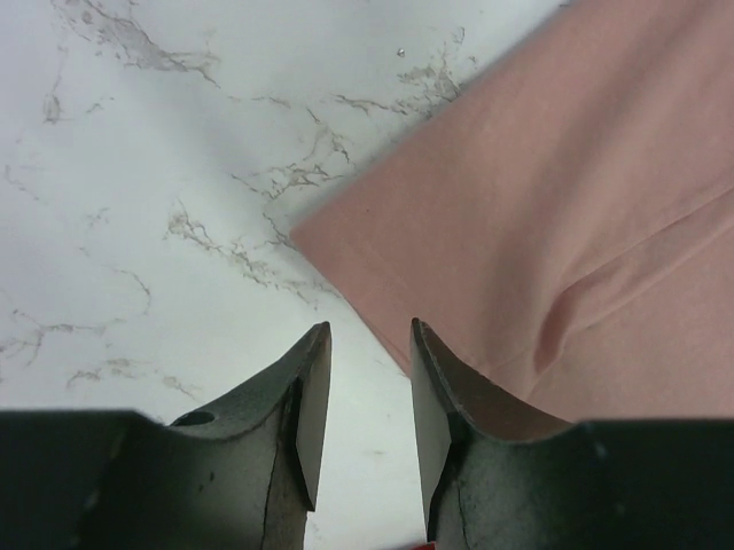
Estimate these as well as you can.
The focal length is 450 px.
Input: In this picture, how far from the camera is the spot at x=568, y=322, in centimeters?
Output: Close to 22.4 centimeters.
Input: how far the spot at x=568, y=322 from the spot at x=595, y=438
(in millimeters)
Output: Approximately 207 millimeters.
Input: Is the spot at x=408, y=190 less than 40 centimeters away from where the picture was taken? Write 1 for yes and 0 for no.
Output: 1
